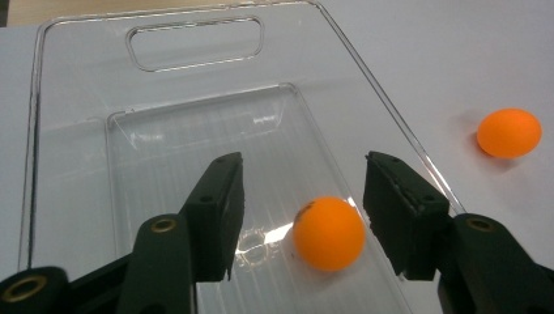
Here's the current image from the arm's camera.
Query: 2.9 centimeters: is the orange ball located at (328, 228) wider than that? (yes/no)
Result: Yes
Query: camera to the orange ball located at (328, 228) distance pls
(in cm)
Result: 15.2
